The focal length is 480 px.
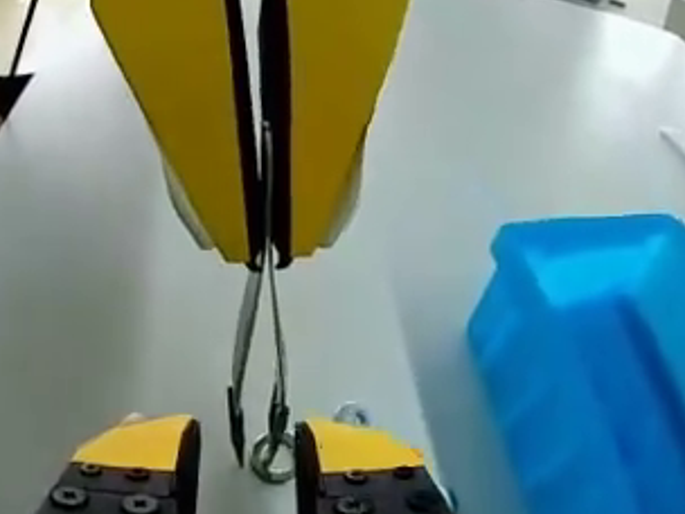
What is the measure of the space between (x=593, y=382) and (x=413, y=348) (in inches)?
3.41

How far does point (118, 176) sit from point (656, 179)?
0.39m

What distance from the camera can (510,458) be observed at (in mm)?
160

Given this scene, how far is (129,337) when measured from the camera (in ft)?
0.56

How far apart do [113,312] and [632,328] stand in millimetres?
243

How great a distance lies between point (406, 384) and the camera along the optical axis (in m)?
0.18

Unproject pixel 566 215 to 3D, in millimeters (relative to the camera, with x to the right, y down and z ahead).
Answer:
(139, -22, 270)

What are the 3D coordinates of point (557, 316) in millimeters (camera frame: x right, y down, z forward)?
(69, 20, 140)

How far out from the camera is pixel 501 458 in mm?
161

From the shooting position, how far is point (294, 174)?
68 millimetres

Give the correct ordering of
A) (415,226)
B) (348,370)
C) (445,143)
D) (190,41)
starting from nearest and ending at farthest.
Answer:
(190,41) → (348,370) → (415,226) → (445,143)

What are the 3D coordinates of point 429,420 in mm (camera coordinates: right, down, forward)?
(34, 61, 169)

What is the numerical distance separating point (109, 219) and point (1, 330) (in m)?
0.08

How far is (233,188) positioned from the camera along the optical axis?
66 millimetres

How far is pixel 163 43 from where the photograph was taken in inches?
2.31

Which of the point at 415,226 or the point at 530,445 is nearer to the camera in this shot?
the point at 530,445

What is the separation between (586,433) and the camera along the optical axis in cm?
12.0

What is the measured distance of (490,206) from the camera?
0.863ft

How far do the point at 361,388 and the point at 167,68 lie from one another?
0.462ft

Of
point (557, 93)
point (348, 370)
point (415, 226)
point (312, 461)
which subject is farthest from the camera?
point (557, 93)

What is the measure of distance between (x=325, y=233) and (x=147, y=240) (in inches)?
6.31

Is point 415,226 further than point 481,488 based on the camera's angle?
Yes

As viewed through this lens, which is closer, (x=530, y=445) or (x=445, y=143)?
(x=530, y=445)
